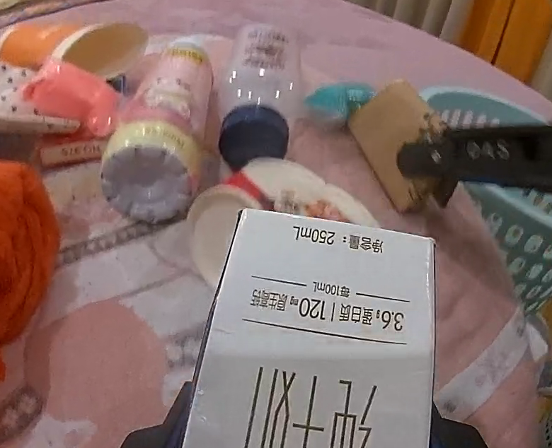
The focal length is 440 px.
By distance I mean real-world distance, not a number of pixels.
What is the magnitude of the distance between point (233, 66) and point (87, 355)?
0.202 m

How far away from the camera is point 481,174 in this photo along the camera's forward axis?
0.537 ft

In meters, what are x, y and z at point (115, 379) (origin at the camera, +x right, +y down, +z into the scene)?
(-0.066, 0.060, 0.159)

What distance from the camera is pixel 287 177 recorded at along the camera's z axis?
208 millimetres

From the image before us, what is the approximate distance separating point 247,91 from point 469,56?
52.52 inches

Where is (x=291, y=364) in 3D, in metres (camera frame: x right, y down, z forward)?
(0.003, 0.032, 0.097)

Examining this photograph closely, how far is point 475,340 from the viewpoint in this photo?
0.191 m

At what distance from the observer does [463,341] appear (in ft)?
0.623

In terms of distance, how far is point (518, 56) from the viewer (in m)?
1.642

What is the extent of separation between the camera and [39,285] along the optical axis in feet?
0.554

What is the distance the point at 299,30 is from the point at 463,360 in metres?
1.166

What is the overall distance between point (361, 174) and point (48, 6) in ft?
4.851

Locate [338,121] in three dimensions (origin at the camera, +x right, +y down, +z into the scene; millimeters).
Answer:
(43, -72, 299)

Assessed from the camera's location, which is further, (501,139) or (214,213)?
(214,213)

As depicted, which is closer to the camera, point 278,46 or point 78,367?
point 78,367

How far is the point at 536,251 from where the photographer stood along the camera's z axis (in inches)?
12.96

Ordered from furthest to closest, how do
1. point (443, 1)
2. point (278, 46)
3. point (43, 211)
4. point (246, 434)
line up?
point (443, 1), point (278, 46), point (43, 211), point (246, 434)

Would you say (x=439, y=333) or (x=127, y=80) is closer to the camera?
(x=439, y=333)

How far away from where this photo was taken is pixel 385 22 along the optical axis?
1427 mm

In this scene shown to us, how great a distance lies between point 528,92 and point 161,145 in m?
1.321

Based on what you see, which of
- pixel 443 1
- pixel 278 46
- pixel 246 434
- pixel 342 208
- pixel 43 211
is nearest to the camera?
pixel 246 434

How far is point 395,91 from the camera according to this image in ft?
0.864
